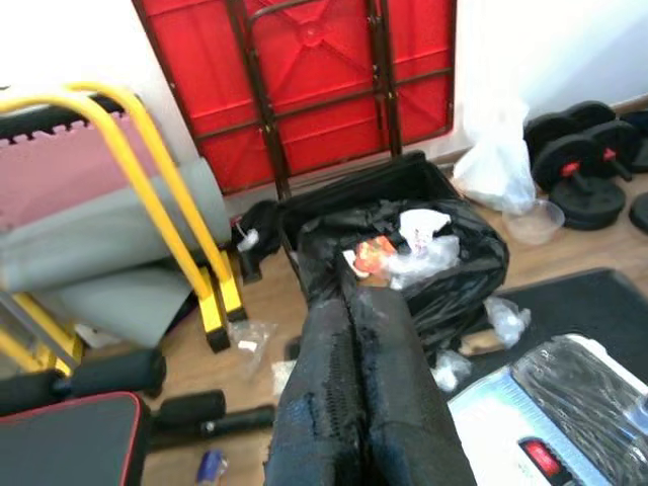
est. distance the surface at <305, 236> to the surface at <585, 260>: 810 mm
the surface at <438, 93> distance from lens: 1350 mm
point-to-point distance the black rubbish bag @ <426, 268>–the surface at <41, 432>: 781 mm
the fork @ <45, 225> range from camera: No fork in this image
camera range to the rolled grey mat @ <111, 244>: 1076 mm
